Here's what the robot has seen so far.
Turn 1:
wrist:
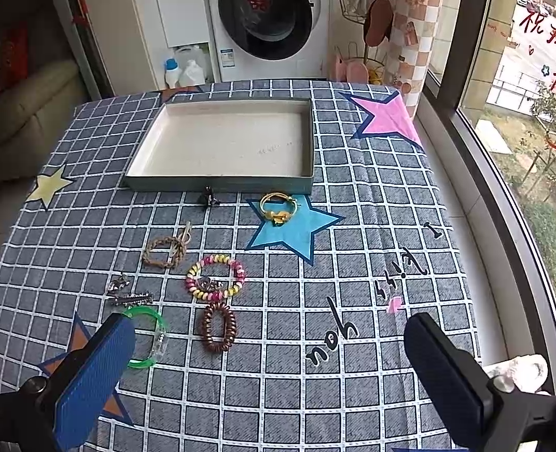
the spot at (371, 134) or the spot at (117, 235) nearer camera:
the spot at (117, 235)
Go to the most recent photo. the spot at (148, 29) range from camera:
1166mm
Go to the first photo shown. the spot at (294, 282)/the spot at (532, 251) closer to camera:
the spot at (294, 282)
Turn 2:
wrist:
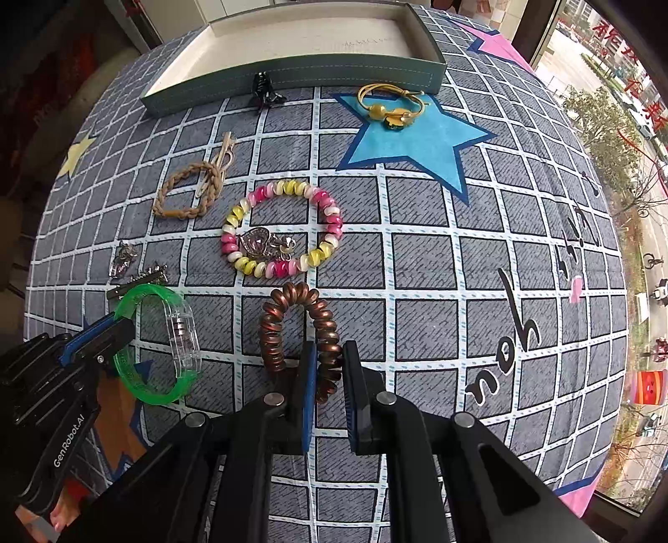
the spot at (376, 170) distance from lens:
156mm
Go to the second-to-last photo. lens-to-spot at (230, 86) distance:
654mm
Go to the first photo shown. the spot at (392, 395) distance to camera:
298mm
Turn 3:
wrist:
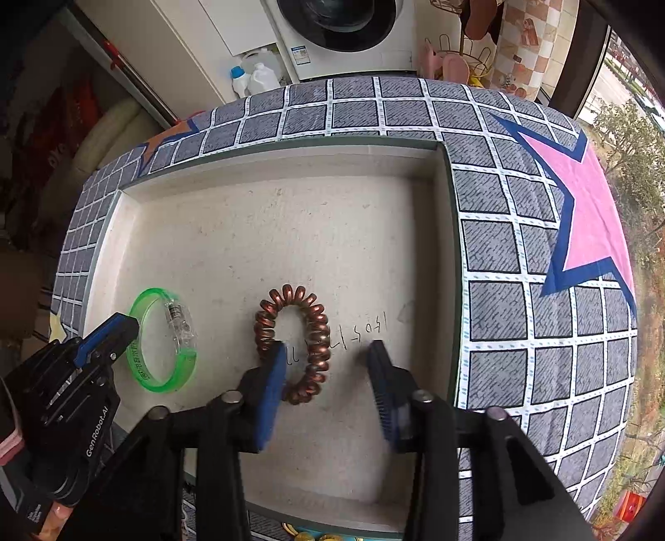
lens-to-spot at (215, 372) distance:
146mm
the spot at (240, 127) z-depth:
201mm
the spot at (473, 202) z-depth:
139mm
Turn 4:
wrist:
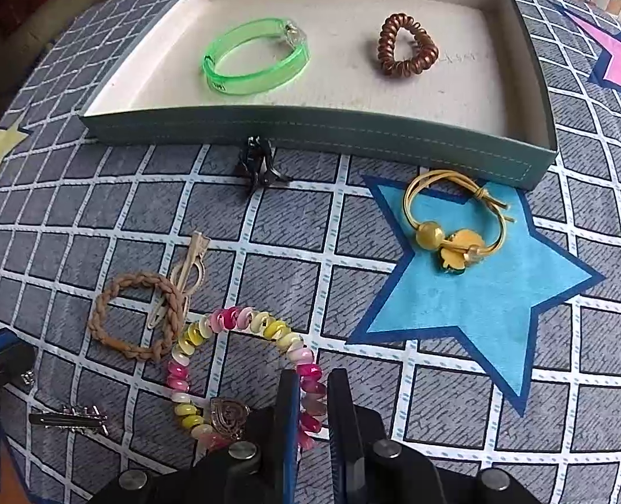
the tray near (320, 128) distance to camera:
172mm
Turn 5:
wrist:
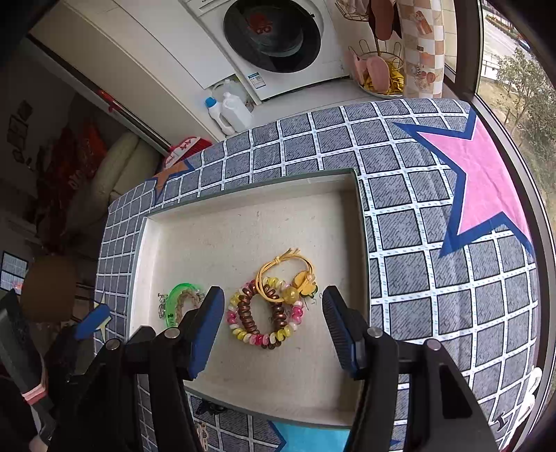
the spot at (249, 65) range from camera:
900mm
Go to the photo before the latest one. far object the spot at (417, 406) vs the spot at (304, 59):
the spot at (304, 59)
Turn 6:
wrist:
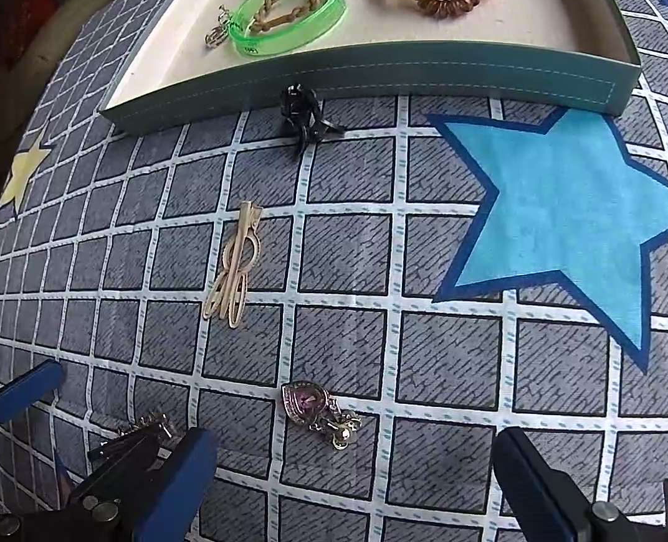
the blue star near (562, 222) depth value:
131mm
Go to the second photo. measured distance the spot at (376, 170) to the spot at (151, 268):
173mm
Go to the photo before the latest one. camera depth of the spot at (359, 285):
162mm
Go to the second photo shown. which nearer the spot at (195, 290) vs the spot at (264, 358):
the spot at (264, 358)
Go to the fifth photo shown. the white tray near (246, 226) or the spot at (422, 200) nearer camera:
the spot at (422, 200)
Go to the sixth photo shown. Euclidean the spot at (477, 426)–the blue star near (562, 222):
85mm
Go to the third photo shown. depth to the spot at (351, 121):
175mm
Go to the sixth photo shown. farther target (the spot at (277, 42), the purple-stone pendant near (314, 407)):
the spot at (277, 42)
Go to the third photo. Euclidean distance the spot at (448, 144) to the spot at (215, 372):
226mm
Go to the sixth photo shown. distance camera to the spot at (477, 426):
120mm
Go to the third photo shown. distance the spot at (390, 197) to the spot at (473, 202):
55mm
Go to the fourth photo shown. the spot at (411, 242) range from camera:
166mm
